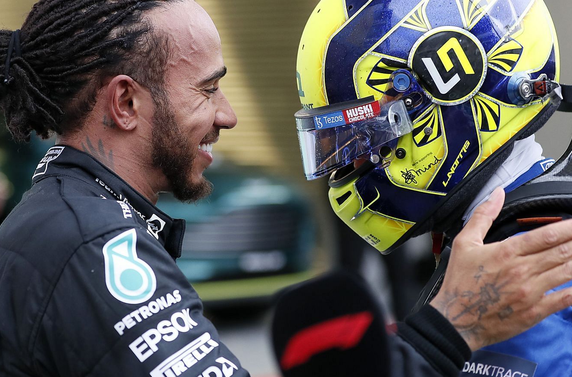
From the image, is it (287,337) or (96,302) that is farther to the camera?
(96,302)

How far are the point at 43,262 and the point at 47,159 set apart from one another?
35cm

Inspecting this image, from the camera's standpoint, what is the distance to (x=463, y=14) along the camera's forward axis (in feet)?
5.73

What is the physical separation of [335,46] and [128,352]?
74 centimetres

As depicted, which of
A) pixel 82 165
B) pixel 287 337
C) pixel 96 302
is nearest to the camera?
pixel 287 337

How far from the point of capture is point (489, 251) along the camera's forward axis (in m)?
1.48

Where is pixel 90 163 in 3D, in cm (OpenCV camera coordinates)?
(-40, -5, 181)

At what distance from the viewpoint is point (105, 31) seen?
1855 mm

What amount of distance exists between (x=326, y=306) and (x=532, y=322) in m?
0.52

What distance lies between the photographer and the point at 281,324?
1.08 m

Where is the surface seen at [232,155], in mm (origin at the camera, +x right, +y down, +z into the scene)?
(-501, -310, 8423)

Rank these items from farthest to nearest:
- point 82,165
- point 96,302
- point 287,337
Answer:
point 82,165
point 96,302
point 287,337

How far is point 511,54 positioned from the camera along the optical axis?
5.79 ft

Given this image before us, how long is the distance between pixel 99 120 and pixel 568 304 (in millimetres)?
1005

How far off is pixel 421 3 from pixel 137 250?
0.73 m

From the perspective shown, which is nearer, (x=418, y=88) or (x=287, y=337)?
(x=287, y=337)

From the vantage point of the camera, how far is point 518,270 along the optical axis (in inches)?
57.4

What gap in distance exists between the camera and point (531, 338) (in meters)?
1.51

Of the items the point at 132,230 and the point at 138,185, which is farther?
the point at 138,185

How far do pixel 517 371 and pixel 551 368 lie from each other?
0.06 m

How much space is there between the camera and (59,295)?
154 centimetres

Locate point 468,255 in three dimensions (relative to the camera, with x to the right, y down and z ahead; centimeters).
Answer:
(30, 11, 150)

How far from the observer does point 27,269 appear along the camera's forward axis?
1.59 m
